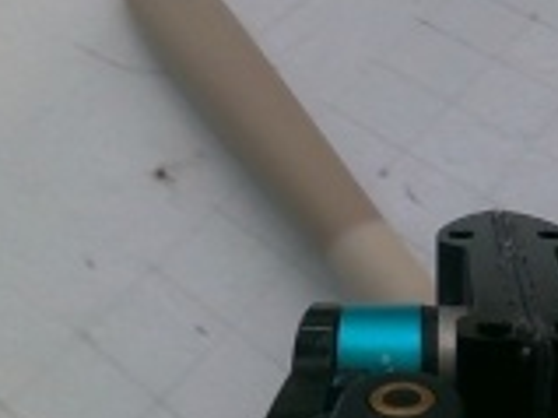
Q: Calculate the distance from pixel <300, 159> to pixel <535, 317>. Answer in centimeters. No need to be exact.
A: That's roughly 11 centimeters.
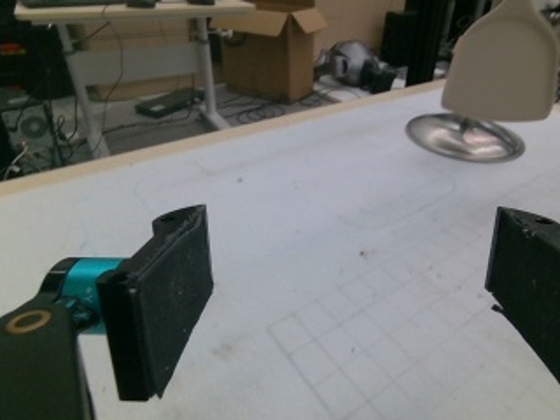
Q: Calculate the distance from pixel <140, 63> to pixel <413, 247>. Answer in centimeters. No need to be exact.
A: That's roughly 185 centimeters.
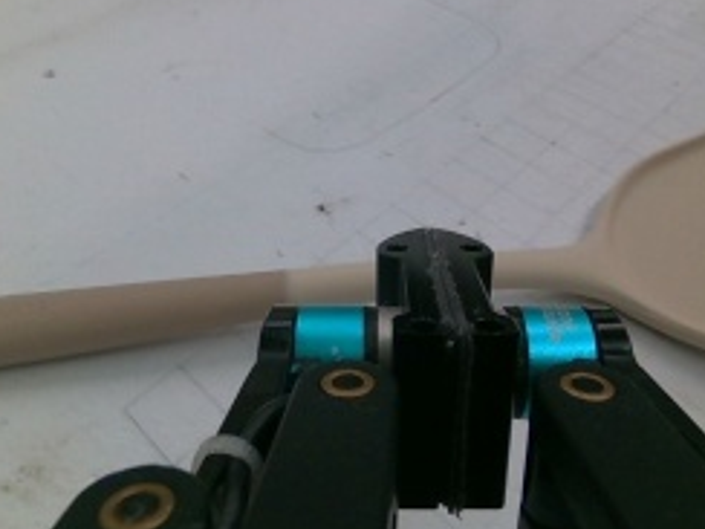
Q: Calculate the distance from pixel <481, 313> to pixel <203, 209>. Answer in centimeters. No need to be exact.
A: That's roughly 17 centimeters.
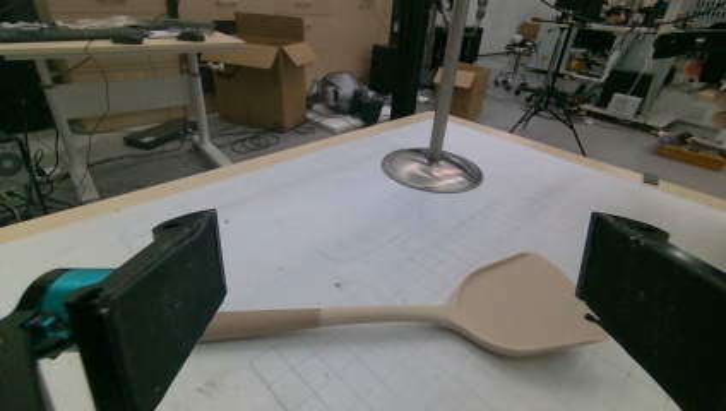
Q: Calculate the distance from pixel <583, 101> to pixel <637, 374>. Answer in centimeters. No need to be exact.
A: That's roughly 389 centimeters.
